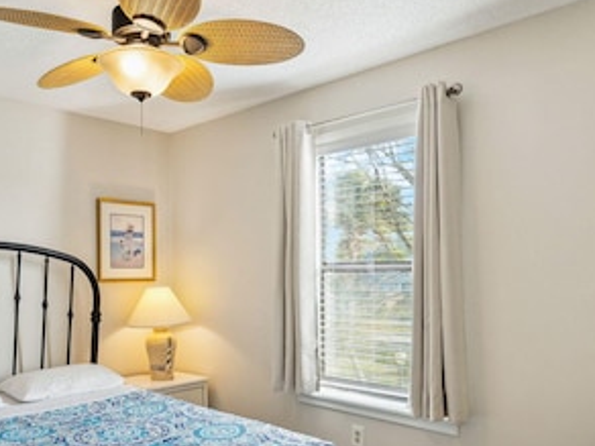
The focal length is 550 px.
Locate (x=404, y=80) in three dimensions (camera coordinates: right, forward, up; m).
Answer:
(0.54, 3.20, 0.75)

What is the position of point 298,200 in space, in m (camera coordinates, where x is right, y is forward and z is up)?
(-0.02, 3.46, 0.12)

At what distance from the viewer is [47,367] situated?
11.5ft

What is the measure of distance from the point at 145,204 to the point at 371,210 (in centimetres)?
186

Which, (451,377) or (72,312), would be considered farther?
(72,312)

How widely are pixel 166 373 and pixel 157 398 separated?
858mm

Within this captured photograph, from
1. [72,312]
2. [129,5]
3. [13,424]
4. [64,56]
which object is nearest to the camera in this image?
[129,5]

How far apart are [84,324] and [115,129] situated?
4.88 feet

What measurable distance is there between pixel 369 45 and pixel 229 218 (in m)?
1.55

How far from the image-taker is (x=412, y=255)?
10.0ft

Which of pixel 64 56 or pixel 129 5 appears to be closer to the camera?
pixel 129 5

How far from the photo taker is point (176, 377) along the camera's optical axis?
388cm

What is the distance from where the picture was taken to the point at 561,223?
2.62 m

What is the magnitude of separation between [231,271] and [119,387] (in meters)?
1.14

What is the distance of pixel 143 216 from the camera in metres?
4.23

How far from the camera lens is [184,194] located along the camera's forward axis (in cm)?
432

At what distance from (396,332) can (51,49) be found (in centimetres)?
239

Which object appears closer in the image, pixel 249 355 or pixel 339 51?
pixel 339 51

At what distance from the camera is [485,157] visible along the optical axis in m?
2.85

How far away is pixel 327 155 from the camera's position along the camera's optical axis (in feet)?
11.7

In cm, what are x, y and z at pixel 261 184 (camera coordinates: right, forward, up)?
(-27, 381, 25)

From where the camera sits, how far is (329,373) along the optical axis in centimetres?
345

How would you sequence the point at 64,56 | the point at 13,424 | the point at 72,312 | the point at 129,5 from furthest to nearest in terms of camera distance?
1. the point at 72,312
2. the point at 64,56
3. the point at 13,424
4. the point at 129,5
